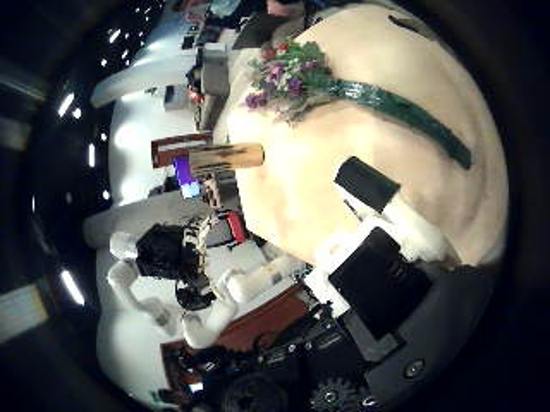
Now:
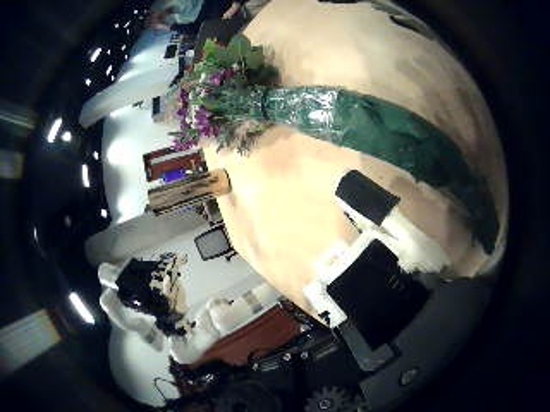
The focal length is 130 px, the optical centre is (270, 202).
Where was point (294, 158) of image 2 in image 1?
[340, 127]
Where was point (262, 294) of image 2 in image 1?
[282, 264]
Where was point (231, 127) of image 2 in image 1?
[305, 97]
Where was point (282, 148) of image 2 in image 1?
[330, 120]
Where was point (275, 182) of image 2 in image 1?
[320, 146]
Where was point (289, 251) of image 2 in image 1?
[325, 205]
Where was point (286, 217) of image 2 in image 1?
[326, 173]
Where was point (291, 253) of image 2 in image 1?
[326, 206]
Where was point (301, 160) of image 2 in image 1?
[345, 128]
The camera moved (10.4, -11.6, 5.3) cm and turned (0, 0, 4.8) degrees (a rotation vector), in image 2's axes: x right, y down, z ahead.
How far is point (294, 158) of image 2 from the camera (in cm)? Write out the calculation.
Match in image 1: (340, 127)
Lens distortion: too large to triangulate
Estimated depth ≈ 19.2 cm
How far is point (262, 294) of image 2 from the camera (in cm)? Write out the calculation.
Match in image 1: (282, 264)
Lens distortion: too large to triangulate
Estimated depth ≈ 45.8 cm
